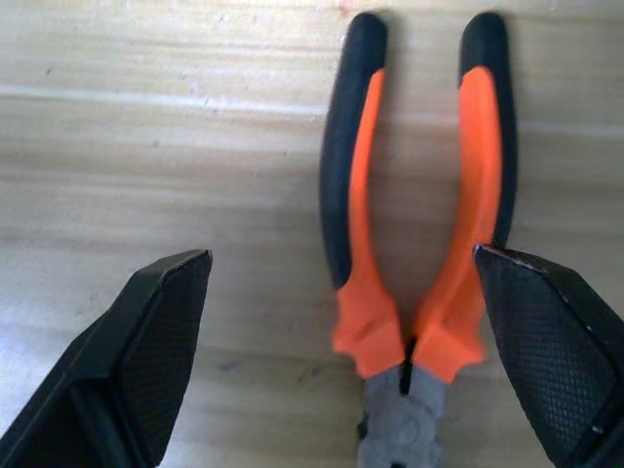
> Find out if point column 505, row 28 is farther than 6.8 cm from the camera
yes
> What's the depth of the pliers at column 461, row 267 in this frame? Roughly is fine.
10 cm
> Compute the depth of point column 256, row 395 in camera coordinates. Roughly is fine.
12 cm
> depth from camera for point column 285, row 354
Roughly is fine.
12 cm
> what is distance of point column 547, row 422 to the camera
Roughly is fine.
7 cm
> Is point column 165, row 439 less than 16 cm away from where the picture was taken?
yes
